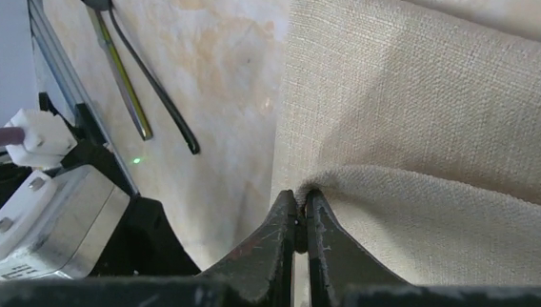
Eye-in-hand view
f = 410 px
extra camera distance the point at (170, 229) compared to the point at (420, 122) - 122 millimetres.
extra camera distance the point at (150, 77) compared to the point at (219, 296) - 275 millimetres.
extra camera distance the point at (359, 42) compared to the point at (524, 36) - 36 millimetres.
